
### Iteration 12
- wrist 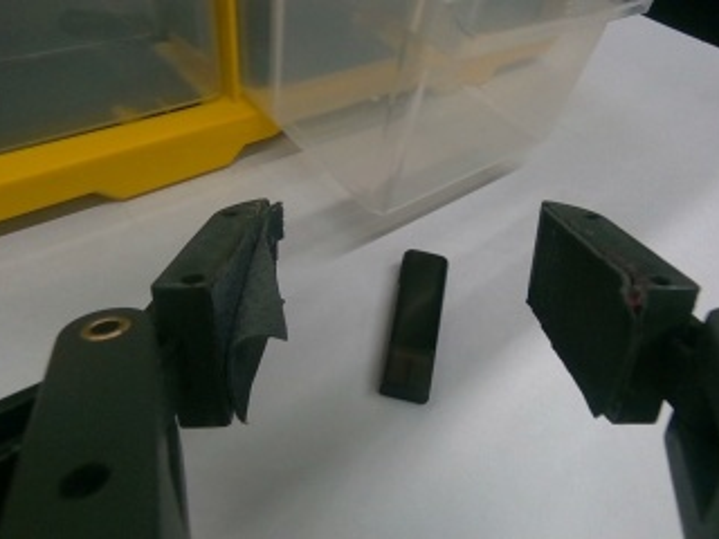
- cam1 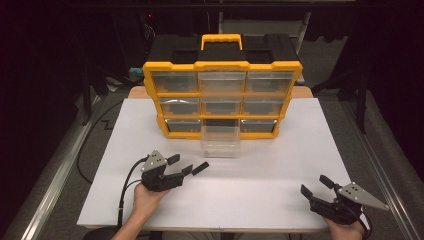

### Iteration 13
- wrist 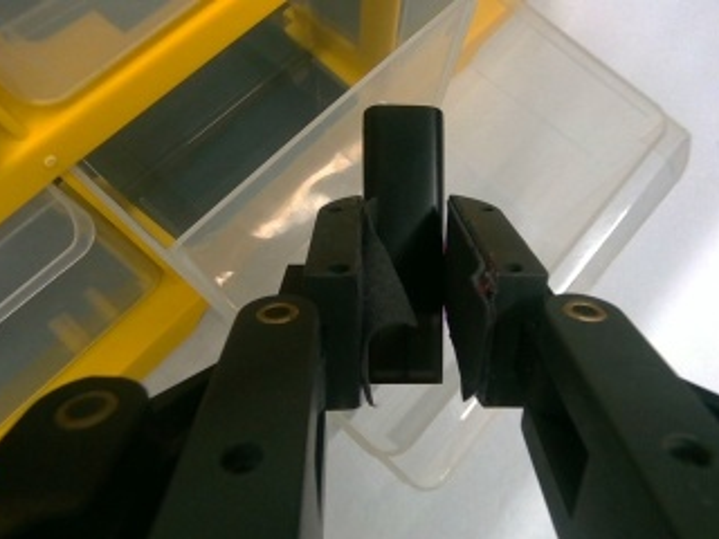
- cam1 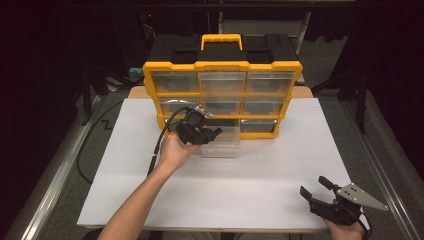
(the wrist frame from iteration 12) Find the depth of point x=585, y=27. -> The distance from the camera to point x=585, y=27 is 0.167 meters.
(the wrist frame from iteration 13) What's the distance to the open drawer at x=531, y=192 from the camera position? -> From where the picture was taken, the open drawer at x=531, y=192 is about 0.235 meters away.
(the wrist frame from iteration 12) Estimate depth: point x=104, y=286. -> Looking through the camera, point x=104, y=286 is about 0.174 meters away.
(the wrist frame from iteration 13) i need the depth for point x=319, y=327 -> In camera coordinates, point x=319, y=327 has a depth of 0.076 meters.
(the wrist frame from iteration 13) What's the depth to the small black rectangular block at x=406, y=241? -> The camera sees the small black rectangular block at x=406, y=241 at a depth of 0.103 meters.
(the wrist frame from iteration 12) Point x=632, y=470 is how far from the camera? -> The camera sees point x=632, y=470 at a depth of 0.150 meters.
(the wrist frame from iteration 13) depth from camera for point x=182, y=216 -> The camera is separated from point x=182, y=216 by 0.204 meters.
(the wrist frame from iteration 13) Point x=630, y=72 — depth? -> Relative to the camera, point x=630, y=72 sits at a depth of 0.259 meters.
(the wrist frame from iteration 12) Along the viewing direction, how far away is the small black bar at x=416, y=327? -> Relative to the camera, the small black bar at x=416, y=327 sits at a depth of 0.169 meters.
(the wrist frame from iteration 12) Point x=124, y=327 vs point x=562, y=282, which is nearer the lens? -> Of point x=124, y=327 and point x=562, y=282, the camera is closer to point x=124, y=327.
